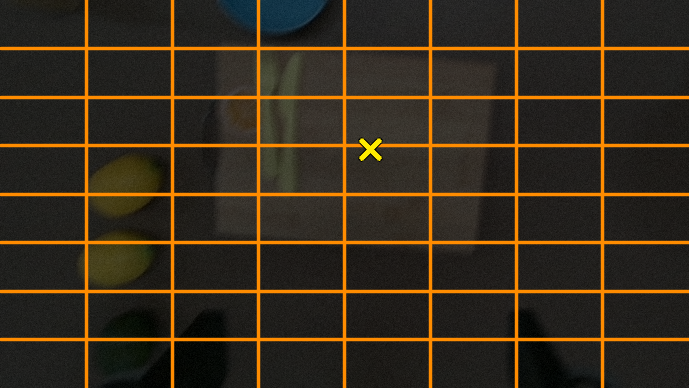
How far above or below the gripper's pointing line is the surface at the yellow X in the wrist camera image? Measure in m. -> 0.014 up
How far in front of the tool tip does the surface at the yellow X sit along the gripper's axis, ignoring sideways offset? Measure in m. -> 0.423
